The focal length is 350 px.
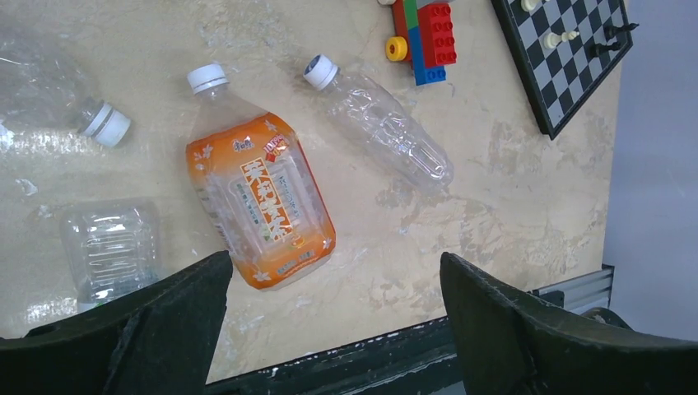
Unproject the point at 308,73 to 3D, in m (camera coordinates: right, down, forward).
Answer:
(-0.046, -0.126, 0.349)

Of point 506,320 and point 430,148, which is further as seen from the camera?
point 430,148

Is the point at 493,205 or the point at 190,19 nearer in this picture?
the point at 190,19

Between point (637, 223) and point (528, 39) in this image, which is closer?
point (528, 39)

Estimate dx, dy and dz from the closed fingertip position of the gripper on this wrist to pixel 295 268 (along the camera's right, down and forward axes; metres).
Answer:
(-0.046, 0.038, 0.173)

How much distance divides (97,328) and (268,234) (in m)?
0.23

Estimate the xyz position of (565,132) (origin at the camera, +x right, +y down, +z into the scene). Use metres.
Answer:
(0.385, -0.126, 0.642)

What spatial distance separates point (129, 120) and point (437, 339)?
1.565 ft

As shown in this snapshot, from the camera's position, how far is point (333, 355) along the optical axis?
44.0cm

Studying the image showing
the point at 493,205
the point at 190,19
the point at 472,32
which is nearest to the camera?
the point at 190,19

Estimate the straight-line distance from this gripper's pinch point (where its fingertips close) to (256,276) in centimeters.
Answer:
18.7

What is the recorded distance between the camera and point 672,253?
0.69m

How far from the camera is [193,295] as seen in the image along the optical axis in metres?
0.11

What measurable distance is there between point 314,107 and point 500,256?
1.310ft

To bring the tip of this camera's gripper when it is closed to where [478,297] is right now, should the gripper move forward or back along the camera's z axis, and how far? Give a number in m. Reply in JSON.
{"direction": "back", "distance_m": 0.045}

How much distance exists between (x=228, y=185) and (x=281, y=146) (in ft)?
0.18

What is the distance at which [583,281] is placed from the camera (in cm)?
72.5

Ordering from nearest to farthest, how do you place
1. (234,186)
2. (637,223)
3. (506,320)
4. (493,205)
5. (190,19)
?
(506,320)
(234,186)
(190,19)
(493,205)
(637,223)

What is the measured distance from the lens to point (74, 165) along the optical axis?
29.2 cm

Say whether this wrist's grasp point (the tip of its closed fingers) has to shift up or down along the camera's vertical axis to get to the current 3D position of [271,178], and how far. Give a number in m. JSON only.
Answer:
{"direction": "up", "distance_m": 0.043}

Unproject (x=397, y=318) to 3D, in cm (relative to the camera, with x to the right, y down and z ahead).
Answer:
(5.9, 16.4, 48.9)

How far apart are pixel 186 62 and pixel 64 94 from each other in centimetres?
9.9

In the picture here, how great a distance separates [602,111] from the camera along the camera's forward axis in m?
0.70

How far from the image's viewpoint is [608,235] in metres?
0.77

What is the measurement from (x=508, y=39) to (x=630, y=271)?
1.889 feet

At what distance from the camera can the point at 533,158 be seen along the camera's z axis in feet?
1.98

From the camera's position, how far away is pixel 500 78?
0.54 meters
